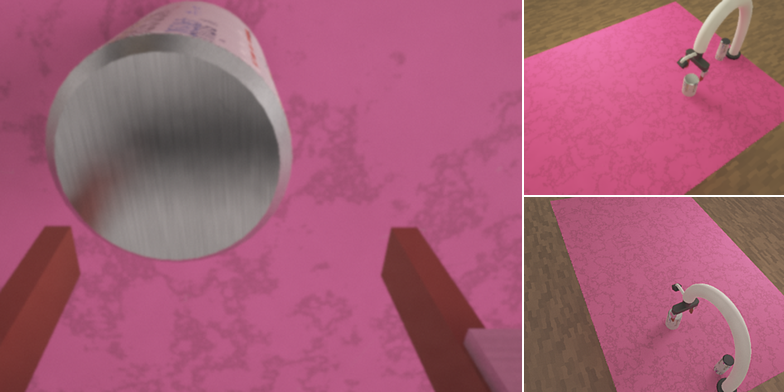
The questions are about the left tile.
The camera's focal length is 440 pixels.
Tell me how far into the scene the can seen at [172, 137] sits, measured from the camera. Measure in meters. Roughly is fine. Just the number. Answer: 0.12
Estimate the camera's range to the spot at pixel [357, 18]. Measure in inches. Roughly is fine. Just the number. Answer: 9
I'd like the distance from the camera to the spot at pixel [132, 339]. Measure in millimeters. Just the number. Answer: 307
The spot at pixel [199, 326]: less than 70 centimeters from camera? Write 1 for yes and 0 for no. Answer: 1
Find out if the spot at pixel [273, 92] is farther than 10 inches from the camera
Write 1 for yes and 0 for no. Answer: 0
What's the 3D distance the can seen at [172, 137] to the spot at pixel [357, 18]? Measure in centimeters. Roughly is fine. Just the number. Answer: 14
